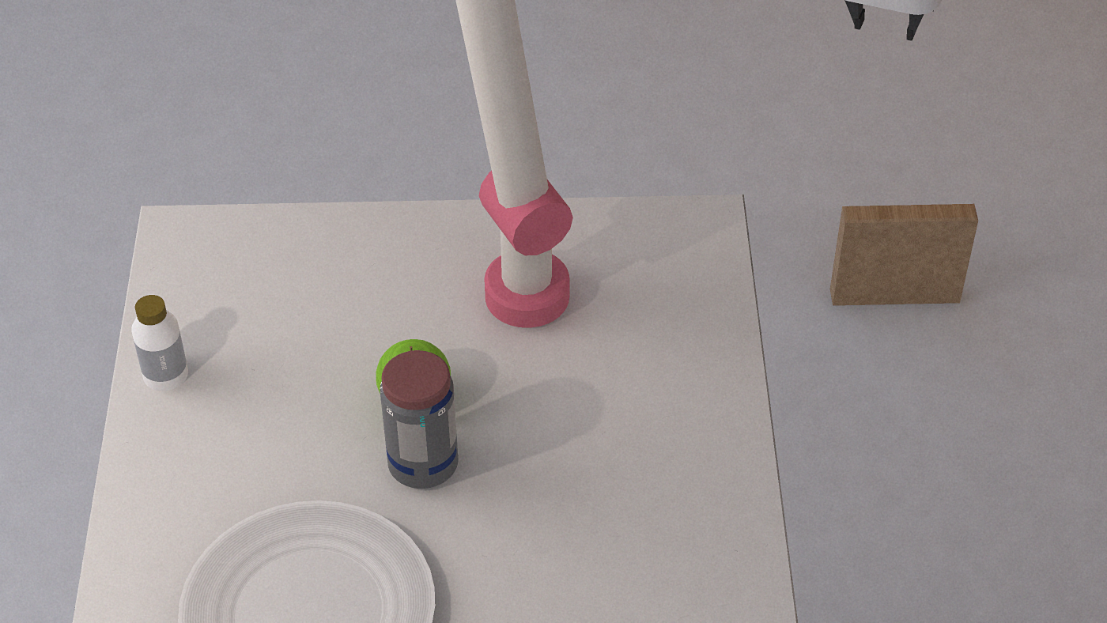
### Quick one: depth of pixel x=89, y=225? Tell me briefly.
11.4 ft, roughly.

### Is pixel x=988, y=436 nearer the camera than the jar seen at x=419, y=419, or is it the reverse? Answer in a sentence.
Pretty sure it's the jar seen at x=419, y=419.

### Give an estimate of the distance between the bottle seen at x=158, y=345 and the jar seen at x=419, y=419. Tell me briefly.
About 1.0 ft apart.

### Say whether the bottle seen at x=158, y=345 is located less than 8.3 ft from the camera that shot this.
Yes.

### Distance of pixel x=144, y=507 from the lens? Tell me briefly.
Roughly 6.4 ft from the viewpoint.

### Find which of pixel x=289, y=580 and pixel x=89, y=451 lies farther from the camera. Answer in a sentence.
That would be pixel x=89, y=451.

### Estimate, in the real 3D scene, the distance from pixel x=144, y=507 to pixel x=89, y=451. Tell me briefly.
Close to 4.1 ft.

